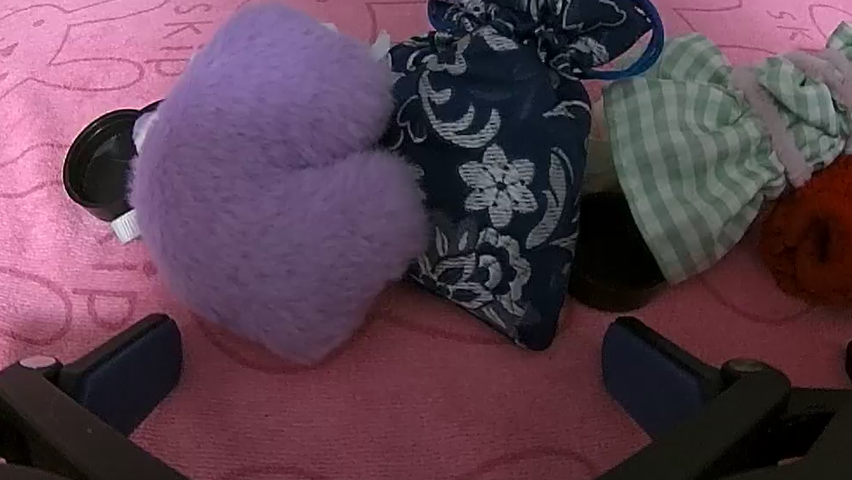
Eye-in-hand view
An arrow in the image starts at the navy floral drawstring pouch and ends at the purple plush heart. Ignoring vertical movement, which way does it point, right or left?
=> left
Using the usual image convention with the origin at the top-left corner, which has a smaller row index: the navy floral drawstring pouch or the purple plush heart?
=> the navy floral drawstring pouch
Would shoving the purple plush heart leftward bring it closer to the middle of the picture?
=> no
